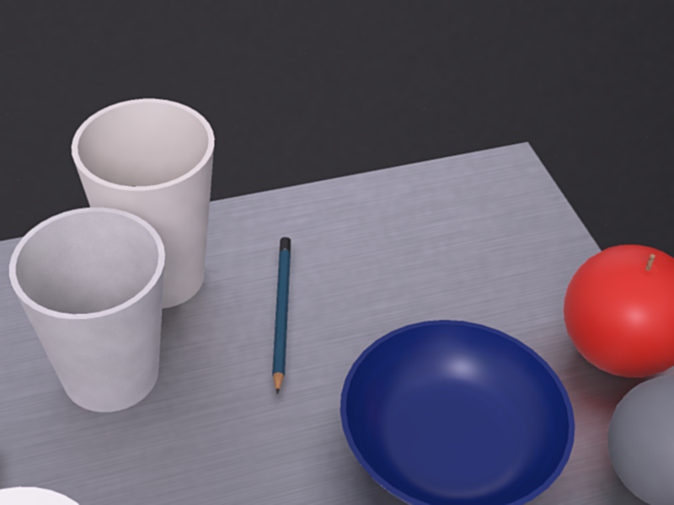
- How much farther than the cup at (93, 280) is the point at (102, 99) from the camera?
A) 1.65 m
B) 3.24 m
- A
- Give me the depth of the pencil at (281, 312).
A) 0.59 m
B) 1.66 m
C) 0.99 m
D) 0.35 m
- A
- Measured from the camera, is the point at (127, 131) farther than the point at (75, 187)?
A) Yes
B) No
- B
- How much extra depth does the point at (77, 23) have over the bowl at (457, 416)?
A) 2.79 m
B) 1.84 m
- B
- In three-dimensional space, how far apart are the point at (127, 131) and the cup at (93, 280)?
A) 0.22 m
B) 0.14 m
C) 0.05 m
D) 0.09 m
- D
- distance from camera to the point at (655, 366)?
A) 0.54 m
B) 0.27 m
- A
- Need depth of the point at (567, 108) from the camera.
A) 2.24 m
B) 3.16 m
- A
